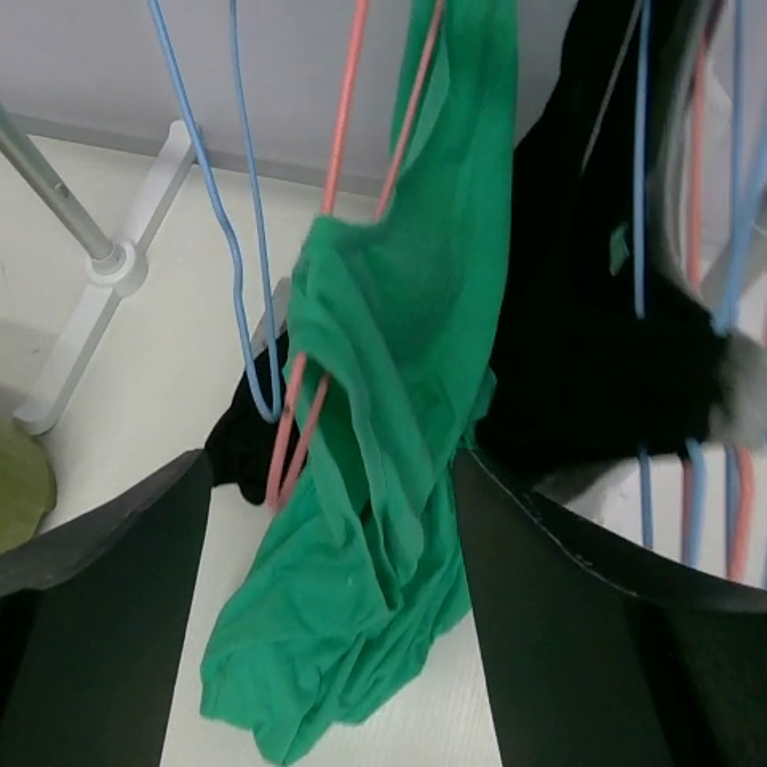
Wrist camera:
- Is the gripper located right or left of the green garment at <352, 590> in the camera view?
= left
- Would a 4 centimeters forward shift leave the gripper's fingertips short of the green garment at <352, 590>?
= Yes.
